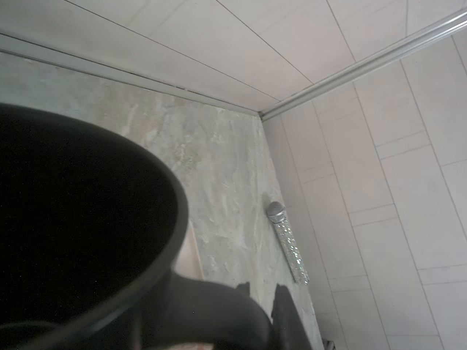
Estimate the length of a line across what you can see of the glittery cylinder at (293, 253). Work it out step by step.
Actual size ≈ 23.7 cm
Edges: (272, 202), (306, 283)
Size in pixels = √((306 − 272)² + (283 − 202)²) = 88 px
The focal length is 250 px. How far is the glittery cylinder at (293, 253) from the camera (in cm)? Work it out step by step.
Distance = focal length × actual size / size in pixels = 250 × 23.7 / 88 = 67.3 cm
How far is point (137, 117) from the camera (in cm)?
41.4
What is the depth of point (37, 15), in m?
0.304
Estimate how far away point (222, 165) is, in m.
0.568
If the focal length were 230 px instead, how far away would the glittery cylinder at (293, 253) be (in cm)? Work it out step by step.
Distance = focal length × actual size / size in pixels = 230 × 23.7 / 88 = 61.9 cm
